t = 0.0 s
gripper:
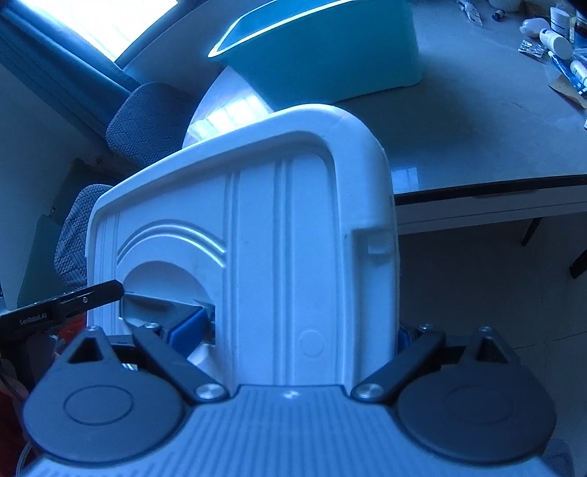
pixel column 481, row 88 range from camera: 264 mm
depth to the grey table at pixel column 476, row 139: 236 mm
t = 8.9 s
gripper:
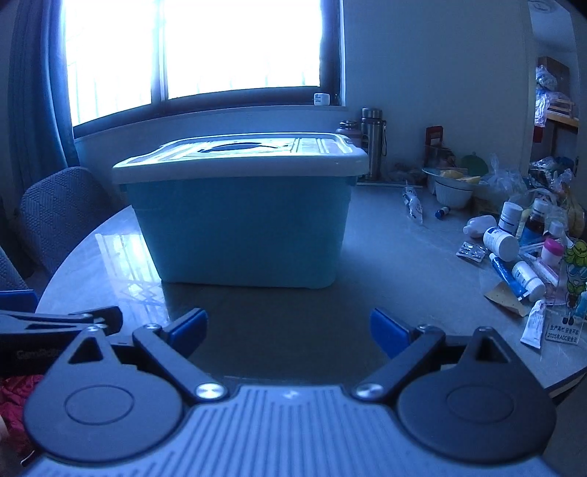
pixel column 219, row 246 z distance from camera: 330 mm
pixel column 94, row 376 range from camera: 49 mm
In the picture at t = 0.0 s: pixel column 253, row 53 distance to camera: 271 mm
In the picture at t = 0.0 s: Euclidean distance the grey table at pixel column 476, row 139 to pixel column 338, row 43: 194 mm
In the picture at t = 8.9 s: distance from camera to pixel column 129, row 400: 45 mm
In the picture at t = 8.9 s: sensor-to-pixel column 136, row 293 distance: 354 mm
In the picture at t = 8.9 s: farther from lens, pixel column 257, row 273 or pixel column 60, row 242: Pixel column 60, row 242
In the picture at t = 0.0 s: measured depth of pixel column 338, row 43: 253 mm
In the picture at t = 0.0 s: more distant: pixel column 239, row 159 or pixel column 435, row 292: Pixel column 435, row 292
